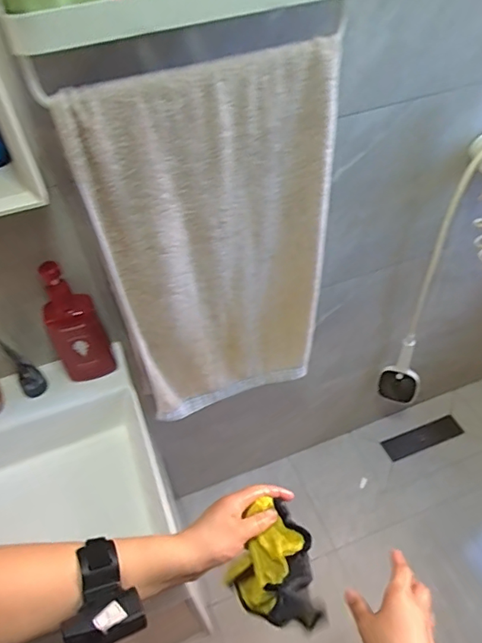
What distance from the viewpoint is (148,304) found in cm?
80.1

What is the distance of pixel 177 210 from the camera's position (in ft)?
2.244

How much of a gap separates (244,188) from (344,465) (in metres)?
1.233

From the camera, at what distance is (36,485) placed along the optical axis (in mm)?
945

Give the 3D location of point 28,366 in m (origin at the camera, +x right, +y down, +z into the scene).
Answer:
(-0.398, 0.084, 0.885)

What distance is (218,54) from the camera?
0.577 metres

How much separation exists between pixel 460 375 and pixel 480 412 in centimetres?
14.8

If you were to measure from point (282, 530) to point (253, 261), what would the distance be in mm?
425

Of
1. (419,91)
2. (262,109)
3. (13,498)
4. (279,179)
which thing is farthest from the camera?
(13,498)

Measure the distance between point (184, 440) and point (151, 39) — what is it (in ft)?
3.563

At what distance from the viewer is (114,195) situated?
63.9 centimetres

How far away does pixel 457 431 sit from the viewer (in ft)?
5.604

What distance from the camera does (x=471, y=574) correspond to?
1429 millimetres

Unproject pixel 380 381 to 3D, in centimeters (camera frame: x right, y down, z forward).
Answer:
(43.8, 18.9, 148.5)

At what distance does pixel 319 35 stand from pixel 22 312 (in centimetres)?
69.0

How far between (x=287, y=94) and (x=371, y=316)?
74.9 centimetres

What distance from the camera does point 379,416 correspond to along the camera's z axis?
1.725 meters

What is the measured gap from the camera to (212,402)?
1.058 m

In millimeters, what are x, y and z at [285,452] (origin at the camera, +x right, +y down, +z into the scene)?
(157, 458, 1656)

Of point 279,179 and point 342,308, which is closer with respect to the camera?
point 279,179

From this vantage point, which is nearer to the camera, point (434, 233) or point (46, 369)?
point (46, 369)

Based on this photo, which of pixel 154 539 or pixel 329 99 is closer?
pixel 154 539

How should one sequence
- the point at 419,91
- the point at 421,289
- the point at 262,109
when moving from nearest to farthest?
the point at 262,109 < the point at 419,91 < the point at 421,289
